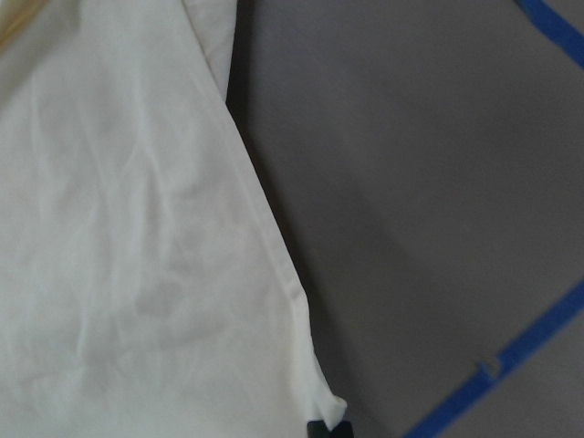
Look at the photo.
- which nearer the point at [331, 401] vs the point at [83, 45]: The point at [331, 401]
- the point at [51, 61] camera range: 0.224 m
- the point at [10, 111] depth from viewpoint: 0.228 m
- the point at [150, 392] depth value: 0.216 m
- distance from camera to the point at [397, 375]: 0.198 m
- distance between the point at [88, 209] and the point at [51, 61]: 0.082 m
